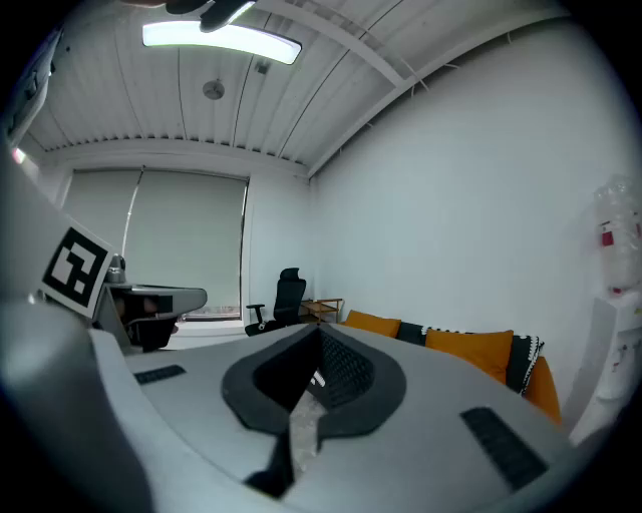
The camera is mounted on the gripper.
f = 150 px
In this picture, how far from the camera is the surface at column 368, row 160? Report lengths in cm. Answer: 146.3 centimeters from the camera.
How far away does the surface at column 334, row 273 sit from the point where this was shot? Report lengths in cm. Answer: Roughly 185.6 centimeters.
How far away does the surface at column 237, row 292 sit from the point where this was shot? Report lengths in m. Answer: 1.881 meters from the camera.
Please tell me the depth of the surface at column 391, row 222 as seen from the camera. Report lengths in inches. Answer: Roughly 48.4 inches.
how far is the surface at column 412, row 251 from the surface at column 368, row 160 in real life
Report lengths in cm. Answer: About 109.2 centimeters apart.
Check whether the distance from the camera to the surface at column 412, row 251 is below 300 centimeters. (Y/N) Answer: Y.
